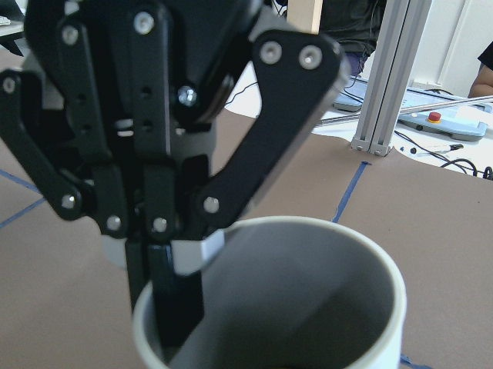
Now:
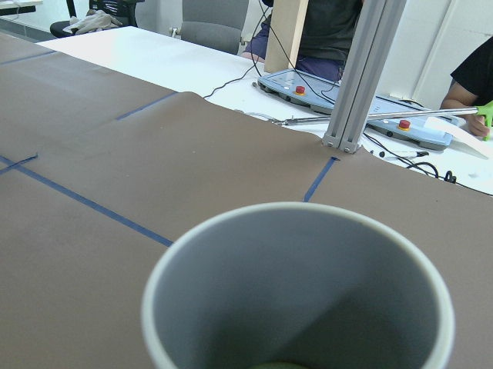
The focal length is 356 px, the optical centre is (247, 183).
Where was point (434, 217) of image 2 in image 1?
[477, 219]
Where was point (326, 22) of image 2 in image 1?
[344, 15]
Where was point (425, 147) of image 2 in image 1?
[459, 139]
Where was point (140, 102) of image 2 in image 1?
hidden
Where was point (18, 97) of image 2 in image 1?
hidden
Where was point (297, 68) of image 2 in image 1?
hidden
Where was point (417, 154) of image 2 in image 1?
[451, 147]
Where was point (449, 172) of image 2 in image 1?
[488, 168]
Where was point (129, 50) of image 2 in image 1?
hidden
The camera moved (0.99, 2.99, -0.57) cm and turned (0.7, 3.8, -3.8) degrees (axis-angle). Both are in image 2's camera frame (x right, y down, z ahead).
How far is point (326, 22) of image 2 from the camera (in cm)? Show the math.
Match in image 1: (344, 15)
Lens distortion: small
With the camera's turn undone = (344, 15) rotated by (-0.7, -3.8, 3.8) degrees = (329, 29)
Disparity in y = 29 - 22 = 7 px, too small to triangulate
Estimated depth ~ 146.7 cm
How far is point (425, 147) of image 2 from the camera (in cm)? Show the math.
Match in image 1: (459, 139)
Lens distortion: small
With the camera's turn undone = (459, 139) rotated by (-0.7, -3.8, 3.8) degrees = (430, 158)
Disparity in y = 158 - 147 = 11 px
Pixels from centre = 158 - 183 = -25 px
Depth = (focal length * move down - pixels from centre * move ahead) / disparity = (356 * 2.99 - (-25) * (-0.57)) / 11 = (1064.44 - 14.25) / 11 = 1050.19 / 11 = 95.5 cm
